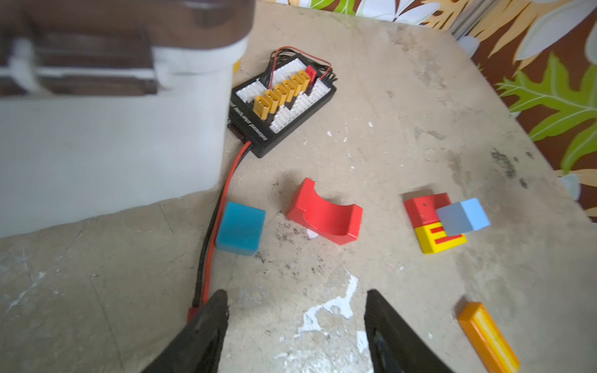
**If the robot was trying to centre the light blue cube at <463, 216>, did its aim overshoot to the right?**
no

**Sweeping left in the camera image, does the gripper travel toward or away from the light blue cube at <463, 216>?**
away from

